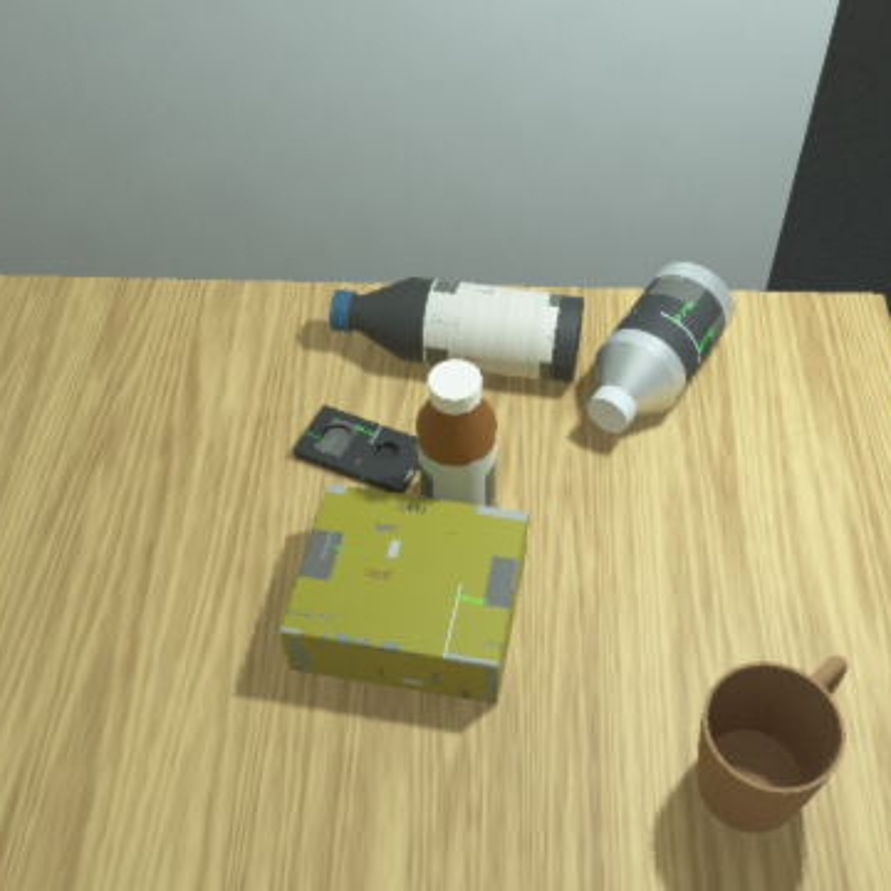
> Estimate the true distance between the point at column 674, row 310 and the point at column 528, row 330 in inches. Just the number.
4
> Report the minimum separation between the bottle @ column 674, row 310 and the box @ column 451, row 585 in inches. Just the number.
4
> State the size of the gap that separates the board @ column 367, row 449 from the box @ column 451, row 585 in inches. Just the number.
1
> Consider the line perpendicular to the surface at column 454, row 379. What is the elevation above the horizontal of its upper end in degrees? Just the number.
90
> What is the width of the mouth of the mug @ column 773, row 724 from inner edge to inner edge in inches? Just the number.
3
